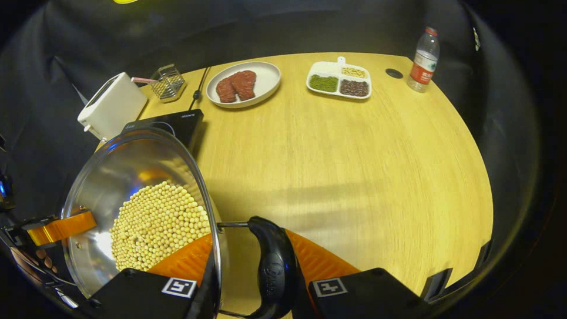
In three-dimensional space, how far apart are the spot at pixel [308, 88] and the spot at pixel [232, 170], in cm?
approx 29.3 cm
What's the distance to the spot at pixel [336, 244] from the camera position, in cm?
I'd say 24.3 cm.
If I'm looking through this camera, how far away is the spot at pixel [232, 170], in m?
It's roughly 0.339 m from the lens.
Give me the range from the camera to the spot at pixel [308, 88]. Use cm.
It's about 44.0 cm away.
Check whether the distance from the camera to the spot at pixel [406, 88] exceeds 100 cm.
No.
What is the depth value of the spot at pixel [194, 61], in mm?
Estimated at 559 mm.
